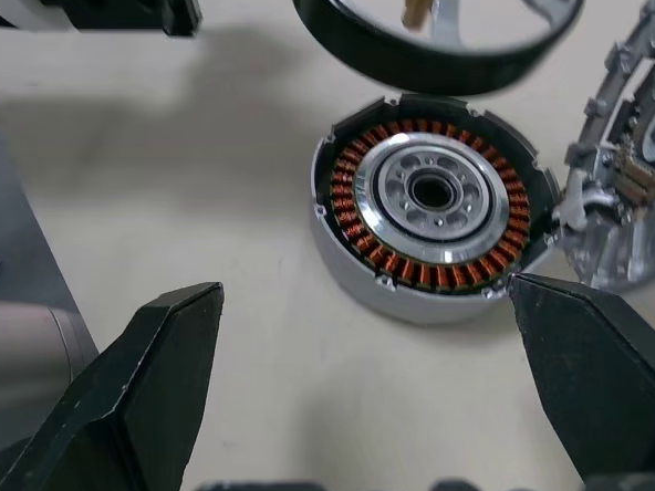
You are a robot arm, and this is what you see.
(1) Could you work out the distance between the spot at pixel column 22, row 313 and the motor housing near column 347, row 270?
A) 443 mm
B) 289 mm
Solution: B)
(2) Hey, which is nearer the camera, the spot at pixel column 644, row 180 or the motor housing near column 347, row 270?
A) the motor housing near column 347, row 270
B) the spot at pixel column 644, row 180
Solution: B)
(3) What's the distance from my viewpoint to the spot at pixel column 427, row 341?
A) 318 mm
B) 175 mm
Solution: B)
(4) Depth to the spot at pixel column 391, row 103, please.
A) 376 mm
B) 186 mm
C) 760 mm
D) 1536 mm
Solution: B)
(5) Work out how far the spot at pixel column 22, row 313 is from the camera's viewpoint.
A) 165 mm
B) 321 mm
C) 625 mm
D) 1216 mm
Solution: B)
